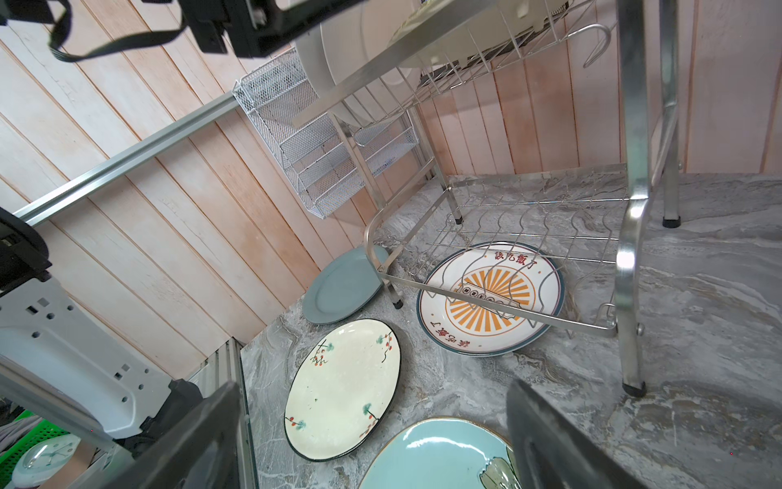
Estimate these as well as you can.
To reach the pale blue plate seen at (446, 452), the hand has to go right.
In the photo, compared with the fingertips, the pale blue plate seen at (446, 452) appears lower.
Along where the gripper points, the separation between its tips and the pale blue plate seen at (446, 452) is 10.1 cm.
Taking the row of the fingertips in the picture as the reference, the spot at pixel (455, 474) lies below it.
